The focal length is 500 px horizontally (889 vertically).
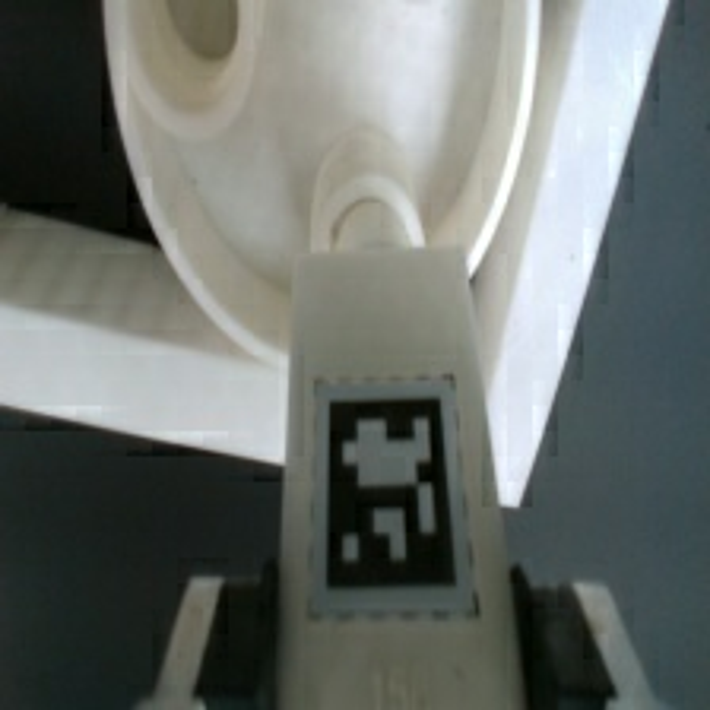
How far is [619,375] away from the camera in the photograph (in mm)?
187

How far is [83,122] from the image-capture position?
151 mm

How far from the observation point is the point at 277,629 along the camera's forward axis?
0.241ft

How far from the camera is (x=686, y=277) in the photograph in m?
0.17

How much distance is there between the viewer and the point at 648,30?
11.8 cm

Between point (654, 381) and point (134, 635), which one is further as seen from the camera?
point (134, 635)

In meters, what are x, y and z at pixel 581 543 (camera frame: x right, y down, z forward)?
(0.094, 0.046, 0.214)

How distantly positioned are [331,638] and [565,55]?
96 mm

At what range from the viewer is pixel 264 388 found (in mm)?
146

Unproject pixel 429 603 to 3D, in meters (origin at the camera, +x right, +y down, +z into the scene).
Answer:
(0.010, 0.021, 0.073)

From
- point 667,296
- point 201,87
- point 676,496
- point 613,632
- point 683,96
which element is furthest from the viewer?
point 676,496

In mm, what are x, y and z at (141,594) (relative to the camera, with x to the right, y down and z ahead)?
(-93, 58, 213)

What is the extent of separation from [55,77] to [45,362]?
0.155 feet

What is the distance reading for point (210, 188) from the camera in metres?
0.14

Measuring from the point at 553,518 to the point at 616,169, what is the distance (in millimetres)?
104

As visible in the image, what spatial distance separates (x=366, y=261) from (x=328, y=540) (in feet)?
0.10

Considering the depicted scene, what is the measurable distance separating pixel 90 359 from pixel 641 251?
175 millimetres

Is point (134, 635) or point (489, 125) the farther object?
point (134, 635)

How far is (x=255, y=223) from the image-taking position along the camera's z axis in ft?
0.49

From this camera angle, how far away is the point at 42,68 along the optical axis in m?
0.14

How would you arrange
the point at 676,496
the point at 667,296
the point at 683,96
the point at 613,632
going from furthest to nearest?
1. the point at 676,496
2. the point at 667,296
3. the point at 683,96
4. the point at 613,632

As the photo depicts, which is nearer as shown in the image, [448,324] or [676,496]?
[448,324]

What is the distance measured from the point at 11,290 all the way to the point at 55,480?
70 mm
